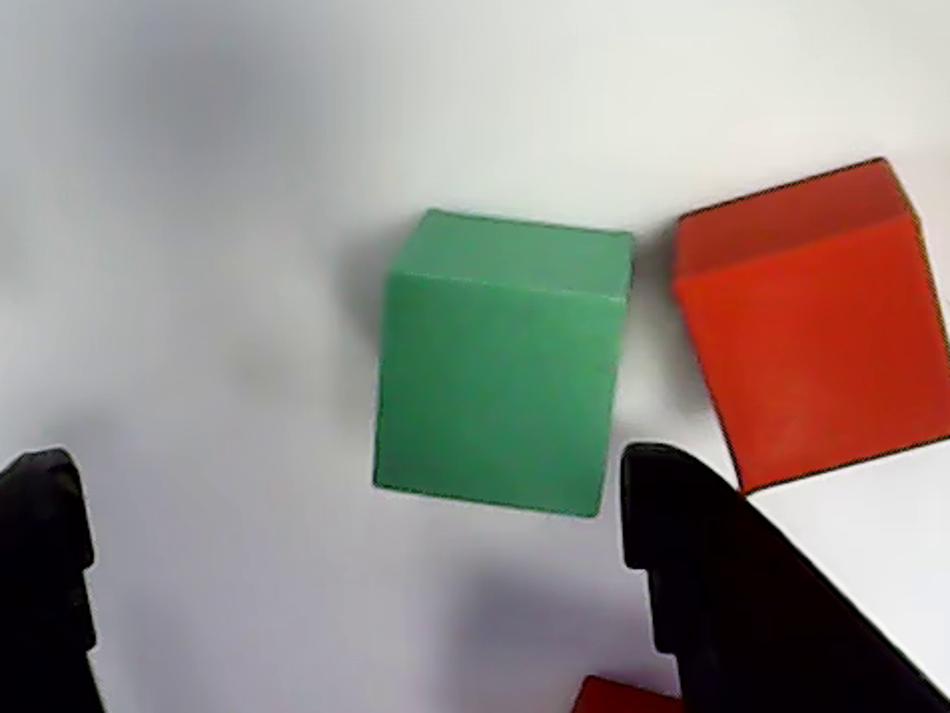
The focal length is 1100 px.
The cube at pixel x=505, y=310: how wide, in inches? Number only.
=> 0.8
